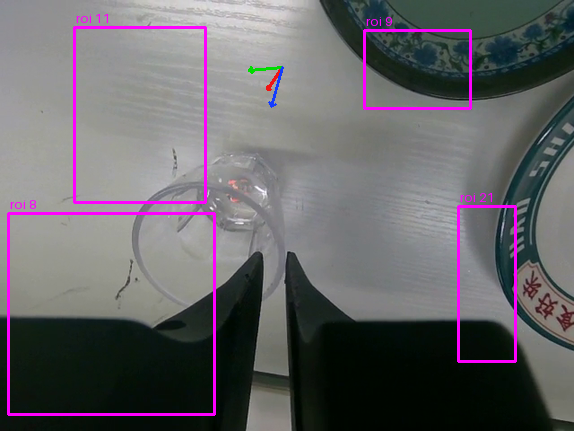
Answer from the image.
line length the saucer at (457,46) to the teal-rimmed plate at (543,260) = 13.2 centimetres
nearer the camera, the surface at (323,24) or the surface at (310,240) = the surface at (323,24)
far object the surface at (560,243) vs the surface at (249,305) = the surface at (560,243)
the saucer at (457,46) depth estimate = 15.7 centimetres
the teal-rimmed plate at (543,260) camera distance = 20.1 centimetres
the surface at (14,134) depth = 20.0 centimetres
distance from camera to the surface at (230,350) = 6.8 centimetres
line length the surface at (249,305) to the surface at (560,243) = 19.4 centimetres
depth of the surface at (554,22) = 15.0 centimetres
